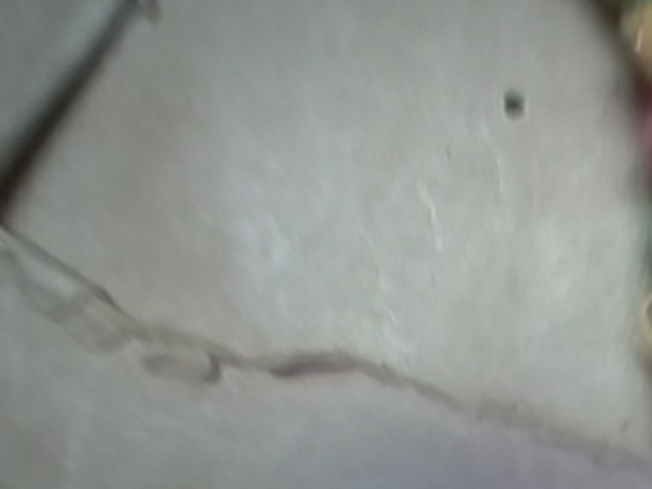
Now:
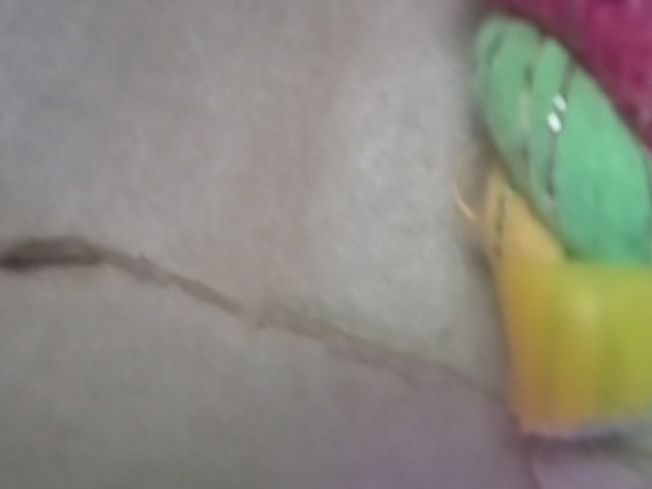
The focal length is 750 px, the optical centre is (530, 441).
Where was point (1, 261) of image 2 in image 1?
[272, 369]
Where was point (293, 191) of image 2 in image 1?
[503, 314]
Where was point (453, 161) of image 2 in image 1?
[629, 289]
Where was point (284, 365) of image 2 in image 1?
[496, 451]
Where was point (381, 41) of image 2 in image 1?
[571, 195]
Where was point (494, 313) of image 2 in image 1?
out of view
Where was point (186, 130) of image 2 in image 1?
[420, 266]
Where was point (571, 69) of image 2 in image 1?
out of view
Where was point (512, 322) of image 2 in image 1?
out of view
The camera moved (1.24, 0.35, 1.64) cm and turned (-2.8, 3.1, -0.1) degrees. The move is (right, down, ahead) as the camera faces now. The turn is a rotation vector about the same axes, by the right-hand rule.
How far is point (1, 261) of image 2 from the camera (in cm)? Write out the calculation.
Match in image 1: (272, 369)
Lens distortion: too large to triangulate
Depth ~ 5.8 cm
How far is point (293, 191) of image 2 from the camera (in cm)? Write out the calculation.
Match in image 1: (503, 314)
Lens distortion: small
With the camera's turn undone = (503, 314) rotated by (2.8, -3.1, 0.1) degrees = (462, 275)
Disparity in x = 462 - 293 = 169 px
Pixels from centre = 462 - 530 = -68 px
Depth = (focal length * move right - pixels from centre * move ahead) / disparity = (750 * 1.24 - (-68) * 1.64) / 169 = (930 - (-111.52)) / 169 = 1041.52 / 169 = 6.2 cm
